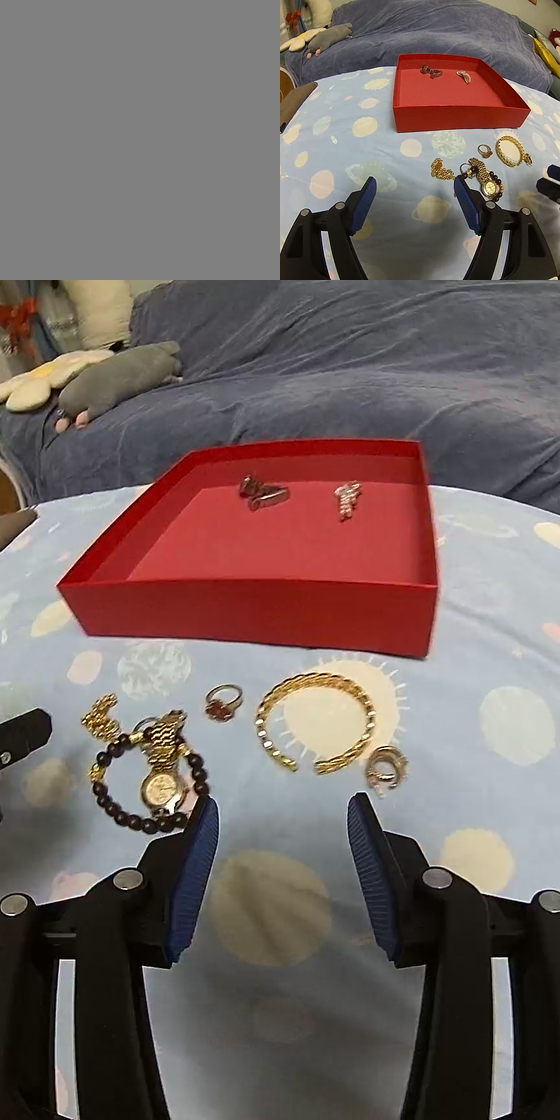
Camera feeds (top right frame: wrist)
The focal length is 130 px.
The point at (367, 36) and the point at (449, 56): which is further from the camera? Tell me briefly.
Probably the point at (367, 36).

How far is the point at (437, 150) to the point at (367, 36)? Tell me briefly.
Looks like 1091 millimeters.

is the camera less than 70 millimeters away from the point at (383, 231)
no

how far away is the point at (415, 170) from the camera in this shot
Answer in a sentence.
The depth is 165 millimeters.

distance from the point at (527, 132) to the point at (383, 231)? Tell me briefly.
Just about 310 millimeters.

